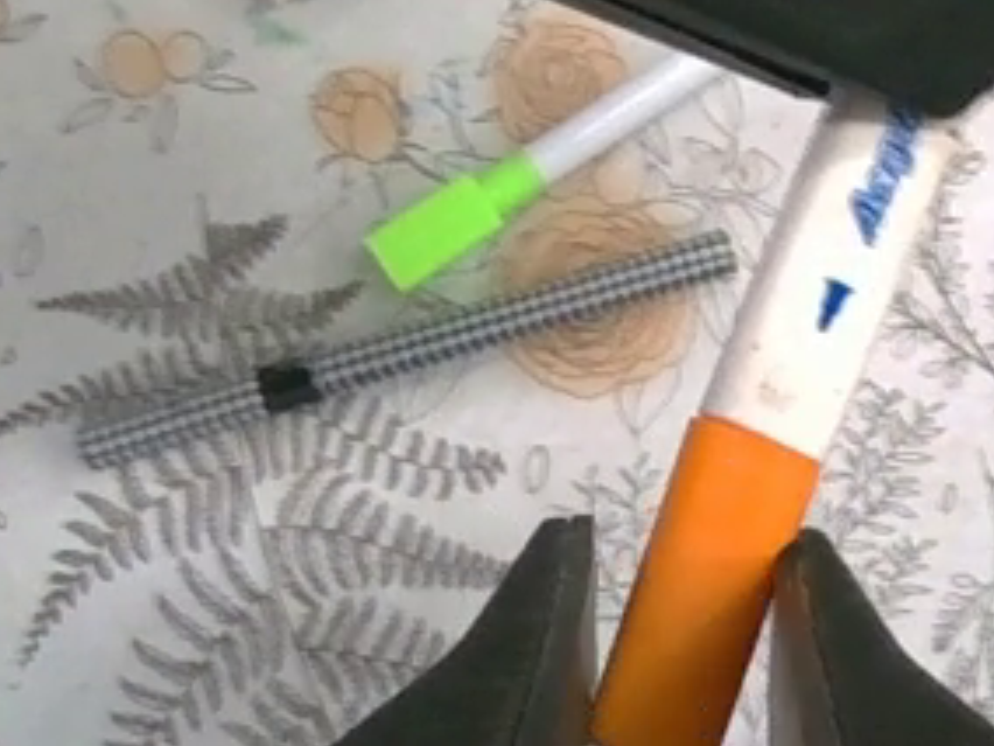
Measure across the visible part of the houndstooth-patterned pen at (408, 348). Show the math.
Physical size ≈ 13.1 cm
Endpoints: (81, 449), (733, 248)
Size in the image = √((733 - 81)² + (449 - 248)²) = 682 px
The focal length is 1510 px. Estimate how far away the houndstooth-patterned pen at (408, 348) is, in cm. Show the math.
Distance from the camera = focal length · physical size / size in the image = 1510 · 13.1 / 682 = 29.0 cm
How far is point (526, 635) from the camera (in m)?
0.110
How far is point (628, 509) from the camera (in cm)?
30.2
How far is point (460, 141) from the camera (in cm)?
29.7
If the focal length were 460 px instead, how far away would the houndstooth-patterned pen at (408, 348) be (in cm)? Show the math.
Distance from the camera = focal length · physical size / size in the image = 460 · 13.1 / 682 = 8.8 cm
